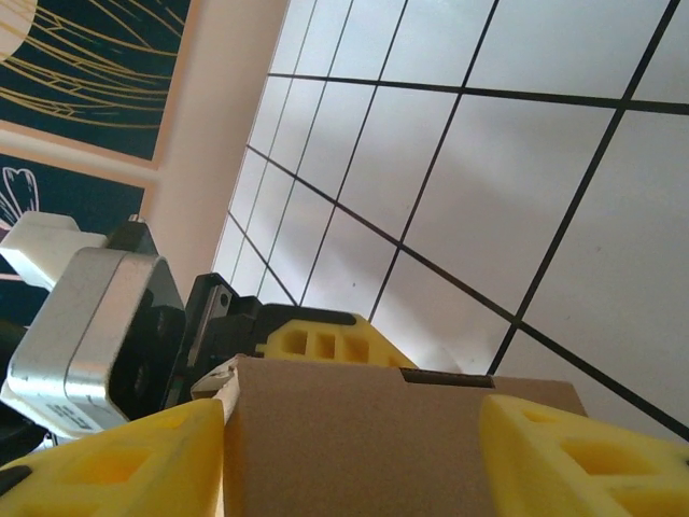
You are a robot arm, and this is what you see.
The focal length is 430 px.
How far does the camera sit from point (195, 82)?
about 61.1 centimetres
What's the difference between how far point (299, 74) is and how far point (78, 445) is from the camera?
about 40.8 centimetres
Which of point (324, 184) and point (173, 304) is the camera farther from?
point (324, 184)
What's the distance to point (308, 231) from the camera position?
about 39.4 centimetres
